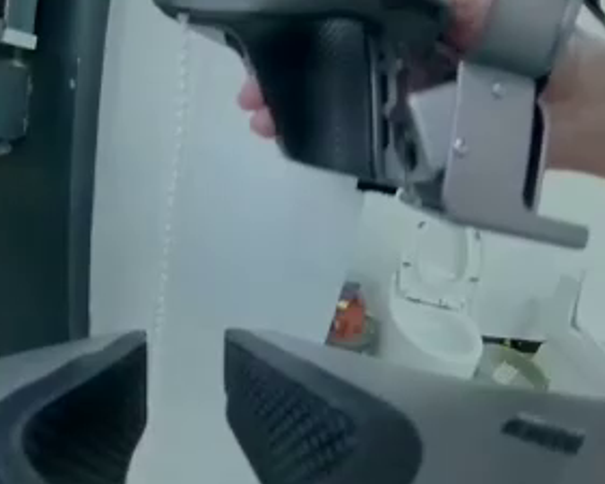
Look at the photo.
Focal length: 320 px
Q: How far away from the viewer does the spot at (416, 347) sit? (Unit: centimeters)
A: Measured from the camera, the spot at (416, 347) is 148.3 cm away.
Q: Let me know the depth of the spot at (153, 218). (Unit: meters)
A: Along the camera's viewing axis, the spot at (153, 218) is 0.258 m out.
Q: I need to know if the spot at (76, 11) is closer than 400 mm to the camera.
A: Yes.
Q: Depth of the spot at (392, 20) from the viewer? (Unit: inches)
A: The z-distance from the camera to the spot at (392, 20) is 4.0 in.
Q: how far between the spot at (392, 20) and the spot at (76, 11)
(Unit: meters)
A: The real-world distance between the spot at (392, 20) and the spot at (76, 11) is approximately 0.230 m.
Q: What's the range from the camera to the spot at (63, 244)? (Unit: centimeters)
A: In camera coordinates, the spot at (63, 244) has a depth of 23.0 cm.
